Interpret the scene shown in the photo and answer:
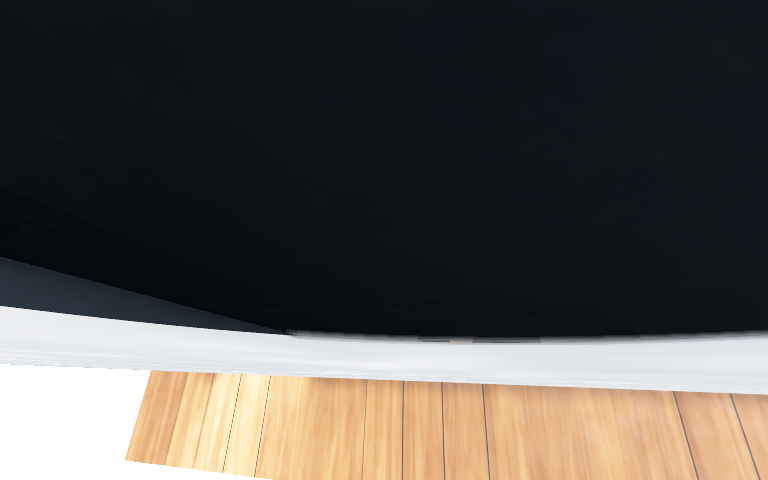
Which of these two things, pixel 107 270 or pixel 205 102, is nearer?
pixel 205 102

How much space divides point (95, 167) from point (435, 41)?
23.0 centimetres

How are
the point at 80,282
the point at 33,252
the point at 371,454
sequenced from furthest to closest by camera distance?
1. the point at 371,454
2. the point at 80,282
3. the point at 33,252

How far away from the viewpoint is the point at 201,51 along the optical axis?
136mm

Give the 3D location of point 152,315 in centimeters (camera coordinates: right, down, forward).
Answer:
(-41.2, 13.4, 58.3)

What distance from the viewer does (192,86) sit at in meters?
0.152

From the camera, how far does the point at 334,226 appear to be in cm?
28.7

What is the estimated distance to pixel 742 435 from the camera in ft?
2.596

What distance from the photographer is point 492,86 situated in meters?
0.146

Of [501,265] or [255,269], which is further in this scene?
[255,269]

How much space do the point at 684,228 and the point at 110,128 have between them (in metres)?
0.407

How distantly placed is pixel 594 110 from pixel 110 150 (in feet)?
0.885

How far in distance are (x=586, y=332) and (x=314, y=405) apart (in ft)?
2.746

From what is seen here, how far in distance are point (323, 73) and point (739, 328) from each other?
3.084ft

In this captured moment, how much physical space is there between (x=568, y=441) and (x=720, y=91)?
1005 mm

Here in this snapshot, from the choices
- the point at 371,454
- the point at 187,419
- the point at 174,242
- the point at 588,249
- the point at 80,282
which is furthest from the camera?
the point at 187,419

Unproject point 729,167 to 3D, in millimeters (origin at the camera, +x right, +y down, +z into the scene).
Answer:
(203, -43, 193)

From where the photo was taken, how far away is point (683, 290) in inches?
16.87

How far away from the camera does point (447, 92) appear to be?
150 mm

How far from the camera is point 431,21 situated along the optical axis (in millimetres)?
121

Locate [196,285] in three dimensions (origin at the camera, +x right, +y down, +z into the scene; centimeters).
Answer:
(-28.4, 6.9, 49.7)

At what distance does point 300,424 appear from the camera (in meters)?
1.068

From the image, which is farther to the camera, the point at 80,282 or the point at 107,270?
the point at 80,282
